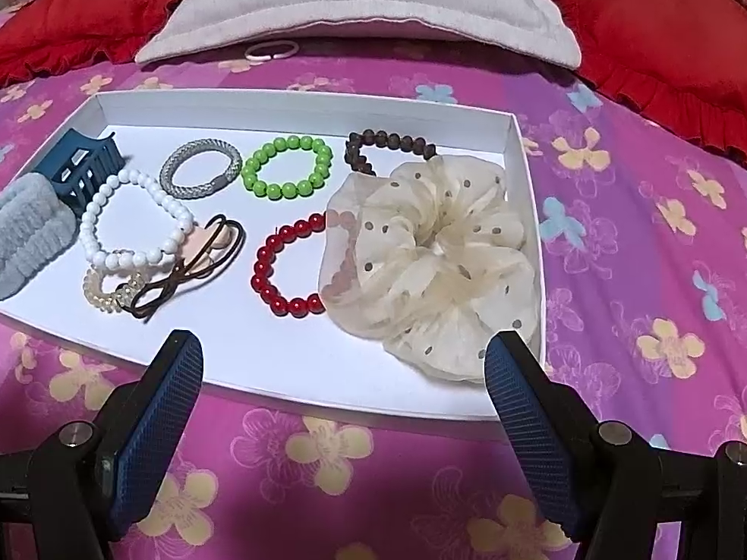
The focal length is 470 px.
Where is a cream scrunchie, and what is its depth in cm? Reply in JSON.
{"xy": [427, 269], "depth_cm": 21.2}
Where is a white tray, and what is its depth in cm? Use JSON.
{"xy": [322, 369], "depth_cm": 21.3}
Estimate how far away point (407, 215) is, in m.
0.230
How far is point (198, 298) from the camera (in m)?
0.243
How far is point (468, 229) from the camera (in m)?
0.232
